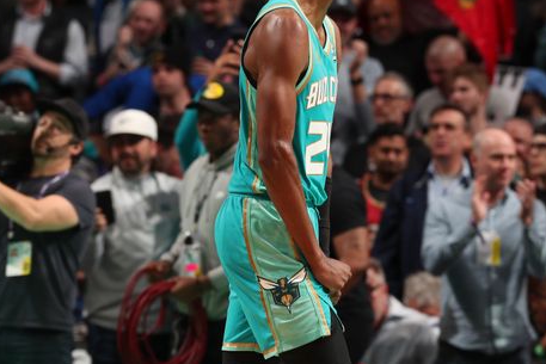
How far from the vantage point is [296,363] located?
9.29 meters

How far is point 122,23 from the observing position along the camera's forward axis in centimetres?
2184

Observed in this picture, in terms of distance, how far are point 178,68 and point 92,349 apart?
4039 millimetres

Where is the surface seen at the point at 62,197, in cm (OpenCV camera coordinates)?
(-80, 6, 1314)

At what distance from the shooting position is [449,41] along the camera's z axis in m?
20.9

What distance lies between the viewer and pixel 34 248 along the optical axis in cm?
1317

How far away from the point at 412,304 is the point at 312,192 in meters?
7.50

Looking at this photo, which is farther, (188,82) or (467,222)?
(188,82)

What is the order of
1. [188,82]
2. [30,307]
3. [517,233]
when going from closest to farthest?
[30,307], [517,233], [188,82]

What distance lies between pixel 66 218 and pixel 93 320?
203cm

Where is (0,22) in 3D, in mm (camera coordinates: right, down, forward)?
(-1741, -1023, 22097)

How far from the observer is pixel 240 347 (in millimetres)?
9620

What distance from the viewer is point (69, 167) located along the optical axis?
13705 mm

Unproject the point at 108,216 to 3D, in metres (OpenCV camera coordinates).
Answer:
(-0.70, 0.15, 14.77)

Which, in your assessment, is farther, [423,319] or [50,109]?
[423,319]

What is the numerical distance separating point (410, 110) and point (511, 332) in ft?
18.7

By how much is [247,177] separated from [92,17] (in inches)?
550

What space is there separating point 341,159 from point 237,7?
1789 millimetres

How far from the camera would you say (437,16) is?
2242cm

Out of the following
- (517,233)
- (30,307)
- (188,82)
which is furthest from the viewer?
(188,82)

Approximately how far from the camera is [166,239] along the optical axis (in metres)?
15.2

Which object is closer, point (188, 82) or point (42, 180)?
point (42, 180)

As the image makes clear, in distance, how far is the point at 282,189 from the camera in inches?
360
